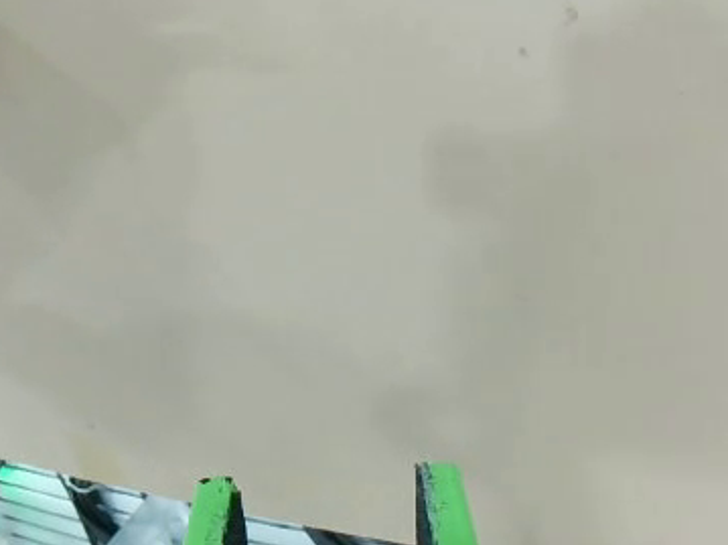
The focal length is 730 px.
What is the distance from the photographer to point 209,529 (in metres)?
0.121

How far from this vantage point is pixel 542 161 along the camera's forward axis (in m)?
0.303

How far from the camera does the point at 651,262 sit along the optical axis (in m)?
0.305

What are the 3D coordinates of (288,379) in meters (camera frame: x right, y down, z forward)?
(-0.040, 0.057, 0.388)

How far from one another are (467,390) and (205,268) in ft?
0.483

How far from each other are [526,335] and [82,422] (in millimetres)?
296

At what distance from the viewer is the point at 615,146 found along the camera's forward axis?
0.291 metres

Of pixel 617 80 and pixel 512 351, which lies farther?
pixel 512 351

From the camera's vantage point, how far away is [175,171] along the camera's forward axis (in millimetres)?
358

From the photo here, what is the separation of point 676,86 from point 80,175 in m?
0.298

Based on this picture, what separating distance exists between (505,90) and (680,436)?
0.185 metres

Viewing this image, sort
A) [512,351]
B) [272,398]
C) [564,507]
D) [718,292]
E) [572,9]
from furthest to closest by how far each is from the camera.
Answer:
1. [272,398]
2. [564,507]
3. [512,351]
4. [718,292]
5. [572,9]

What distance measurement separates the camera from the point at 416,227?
0.333m

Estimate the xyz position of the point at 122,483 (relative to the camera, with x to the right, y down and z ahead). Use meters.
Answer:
(-0.164, 0.142, 0.467)

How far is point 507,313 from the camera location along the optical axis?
0.336 meters

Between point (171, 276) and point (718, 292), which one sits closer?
point (718, 292)

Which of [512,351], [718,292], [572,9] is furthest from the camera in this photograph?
[512,351]

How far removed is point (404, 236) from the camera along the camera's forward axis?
1.103 feet

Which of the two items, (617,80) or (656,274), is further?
(656,274)

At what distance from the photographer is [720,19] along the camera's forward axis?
257 mm

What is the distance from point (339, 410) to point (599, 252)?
0.161 m

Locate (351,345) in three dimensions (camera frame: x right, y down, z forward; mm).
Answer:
(-6, 36, 367)

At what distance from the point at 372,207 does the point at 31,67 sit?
0.200 meters
